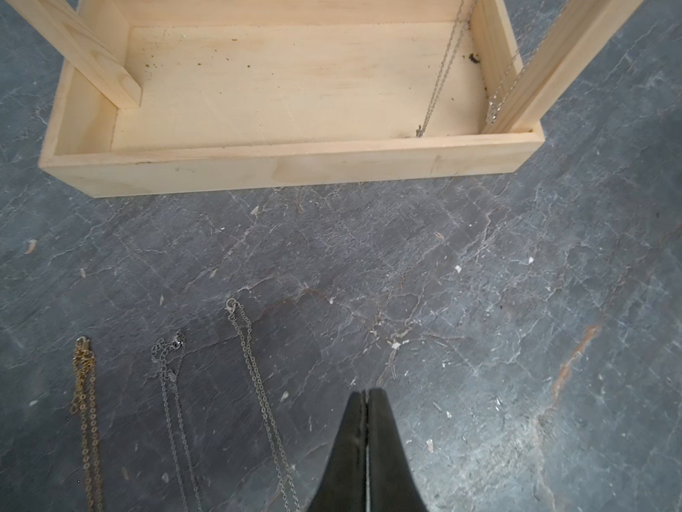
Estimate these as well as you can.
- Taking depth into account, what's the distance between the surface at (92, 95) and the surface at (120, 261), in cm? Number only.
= 10.6
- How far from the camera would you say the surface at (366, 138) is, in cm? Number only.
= 21.5
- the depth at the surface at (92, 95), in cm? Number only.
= 20.1
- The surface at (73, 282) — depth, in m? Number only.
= 0.194
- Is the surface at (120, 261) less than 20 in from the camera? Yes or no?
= yes
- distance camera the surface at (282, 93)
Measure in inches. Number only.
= 8.9
